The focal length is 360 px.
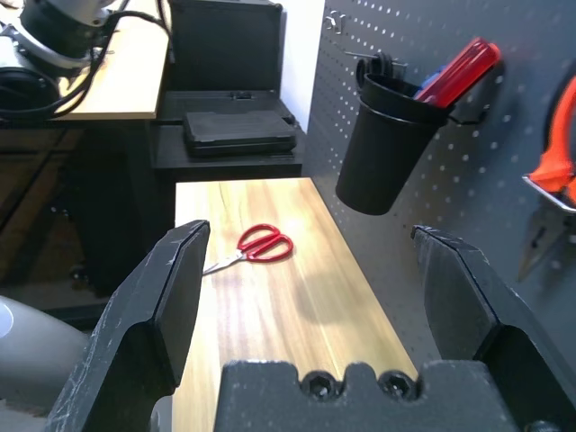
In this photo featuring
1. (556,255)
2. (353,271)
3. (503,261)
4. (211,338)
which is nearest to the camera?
(556,255)

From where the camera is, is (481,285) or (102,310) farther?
(102,310)

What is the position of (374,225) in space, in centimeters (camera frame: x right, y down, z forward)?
(13.6, 1.1, 52.9)

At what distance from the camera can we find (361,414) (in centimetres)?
5.3

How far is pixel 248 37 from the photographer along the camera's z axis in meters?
1.527

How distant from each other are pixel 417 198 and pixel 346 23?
34.6 cm

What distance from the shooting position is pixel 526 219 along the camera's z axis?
0.282m

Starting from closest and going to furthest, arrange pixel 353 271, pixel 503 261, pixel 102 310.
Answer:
1. pixel 503 261
2. pixel 353 271
3. pixel 102 310

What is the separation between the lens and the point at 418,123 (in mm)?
294

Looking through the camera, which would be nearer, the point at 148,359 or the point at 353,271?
the point at 148,359

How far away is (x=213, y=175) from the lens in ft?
3.447

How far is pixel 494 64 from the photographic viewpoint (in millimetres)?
292

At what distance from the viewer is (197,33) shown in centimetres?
146.5

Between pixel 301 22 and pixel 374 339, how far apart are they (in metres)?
1.101

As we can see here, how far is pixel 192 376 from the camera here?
16.10 inches

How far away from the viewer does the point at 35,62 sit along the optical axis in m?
0.349

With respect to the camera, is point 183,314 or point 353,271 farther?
point 353,271

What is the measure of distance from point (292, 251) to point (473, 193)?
1.069 feet

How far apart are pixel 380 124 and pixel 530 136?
115 mm

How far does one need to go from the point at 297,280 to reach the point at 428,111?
33.6cm

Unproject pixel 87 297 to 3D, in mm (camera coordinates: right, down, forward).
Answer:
(-659, 267, 1197)

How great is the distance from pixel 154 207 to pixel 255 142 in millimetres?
378

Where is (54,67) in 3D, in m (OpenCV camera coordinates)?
(-0.231, -0.152, 0.357)
